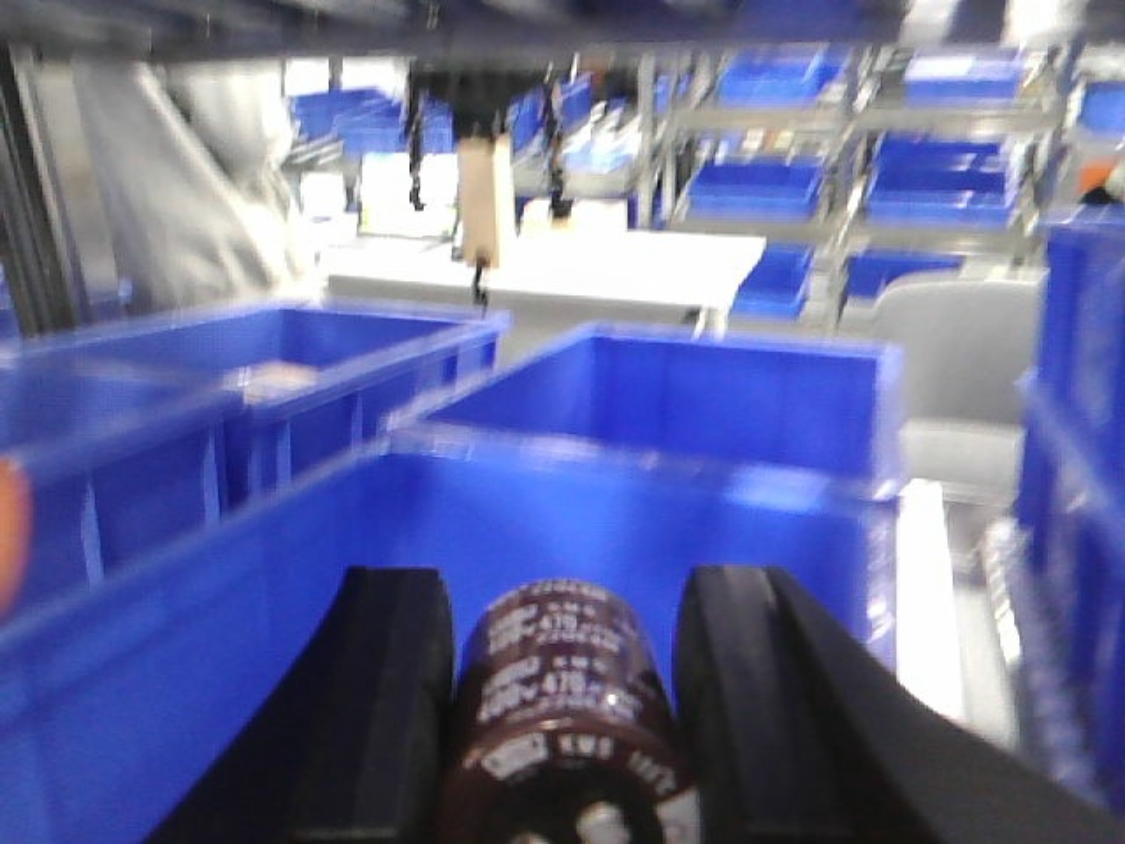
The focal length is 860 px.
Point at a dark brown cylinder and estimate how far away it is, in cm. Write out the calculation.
Location: (565, 730)
Edge pixels: (454, 711), (670, 711)
Apparent size = 670 - 454 = 216 px
Real size ≈ 2.7 cm
Distance from the camera = focal length * real size / apparent size = 860 * 2.7 / 216 = 10.8 cm
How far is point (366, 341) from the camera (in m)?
1.018
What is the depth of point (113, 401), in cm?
63.7
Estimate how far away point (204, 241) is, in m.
1.311
